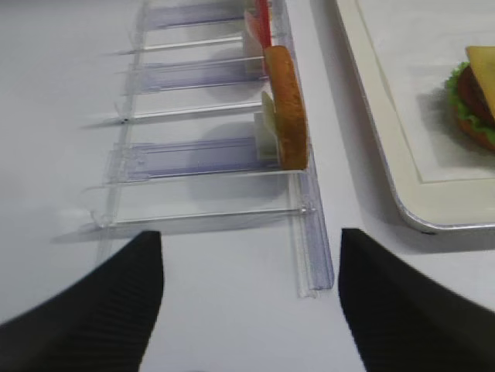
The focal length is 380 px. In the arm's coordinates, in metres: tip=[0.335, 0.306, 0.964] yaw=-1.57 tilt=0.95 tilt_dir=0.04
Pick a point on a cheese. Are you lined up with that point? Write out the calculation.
Cheese: at (482, 56)
Where the gripper would land if it went straight down: (262, 341)
Offset right in the picture ≈ 0.193 m
Offset up in the picture ≈ 0.210 m
Picture right, in the arm's axes = (cos(yaw), sin(yaw)) = (cos(-1.57), sin(-1.57)) = (0.001, -1.000)
Picture up, in the arm's axes = (-sin(yaw), cos(yaw)) = (1.000, 0.001)
Move = offset right · picture right + offset up · picture up = 0.193 · (0.001, -1.000) + 0.210 · (1.000, 0.001) = (0.210, -0.193) m
Goal = tip + move = (0.335, 0.306) + (0.210, -0.193) = (0.545, 0.113) m
Distance to move = √(0.210² + (-0.193)²) = 0.285 m
Lined up (within 0.02 m)? 0.285 ≥ 0.02, so no
